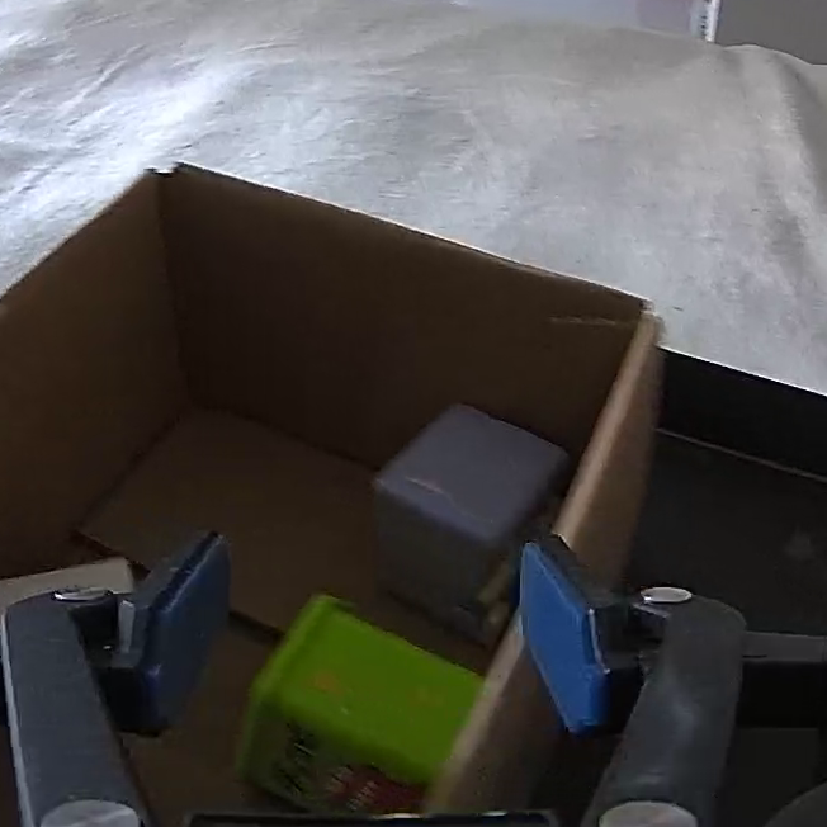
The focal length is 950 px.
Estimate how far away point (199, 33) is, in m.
0.639
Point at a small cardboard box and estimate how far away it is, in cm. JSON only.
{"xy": [222, 355], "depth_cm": 28.5}
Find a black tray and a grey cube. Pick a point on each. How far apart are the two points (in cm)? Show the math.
Black tray: pixel (793, 505), depth ≈ 27.6 cm
Grey cube: pixel (469, 487), depth ≈ 22.7 cm
Difference across the image ≈ 11.2 cm
Depth difference = 27.6 - 22.7 = 4.9 cm
Straight-line distance = √(difference across the image² + depth difference²) = √(11.2² + 4.9²) = 12.2 cm
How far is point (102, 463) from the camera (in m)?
0.269
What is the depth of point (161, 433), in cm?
29.5
